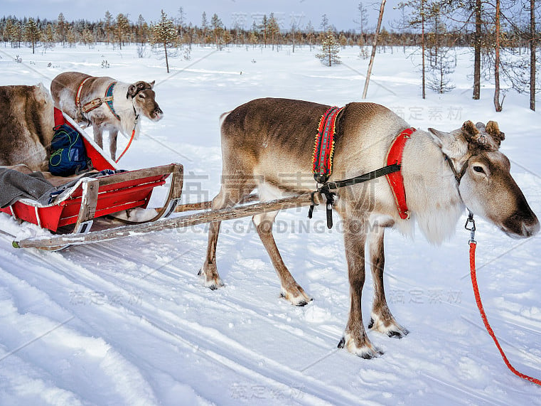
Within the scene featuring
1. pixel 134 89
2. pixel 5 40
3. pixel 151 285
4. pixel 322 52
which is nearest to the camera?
pixel 151 285

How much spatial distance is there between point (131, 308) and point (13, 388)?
3.59 feet

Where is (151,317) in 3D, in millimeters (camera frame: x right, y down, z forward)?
(-868, 832, 3257)

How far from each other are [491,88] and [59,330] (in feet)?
71.7

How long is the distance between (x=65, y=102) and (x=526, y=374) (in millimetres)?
8800

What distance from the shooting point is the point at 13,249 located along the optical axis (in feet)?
14.4

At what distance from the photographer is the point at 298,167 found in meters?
3.51

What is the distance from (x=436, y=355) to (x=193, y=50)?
40404mm

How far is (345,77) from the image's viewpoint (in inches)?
894

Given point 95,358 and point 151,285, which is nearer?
point 95,358

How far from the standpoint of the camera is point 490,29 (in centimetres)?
1569

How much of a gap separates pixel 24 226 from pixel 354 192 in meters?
3.28

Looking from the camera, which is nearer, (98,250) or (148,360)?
(148,360)

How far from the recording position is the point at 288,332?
322cm

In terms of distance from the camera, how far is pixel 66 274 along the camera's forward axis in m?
3.88

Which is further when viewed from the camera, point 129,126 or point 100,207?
point 129,126

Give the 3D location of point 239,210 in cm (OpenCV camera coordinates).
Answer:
(-22, 5, 326)

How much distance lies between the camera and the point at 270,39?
57.2m

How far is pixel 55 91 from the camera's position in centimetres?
916

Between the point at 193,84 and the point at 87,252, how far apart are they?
18.6 metres

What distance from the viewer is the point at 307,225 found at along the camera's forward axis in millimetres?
5569

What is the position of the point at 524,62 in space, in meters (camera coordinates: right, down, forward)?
(10.63, -5.87, 18.86)

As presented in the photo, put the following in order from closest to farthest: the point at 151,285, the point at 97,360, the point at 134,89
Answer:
the point at 97,360 → the point at 151,285 → the point at 134,89
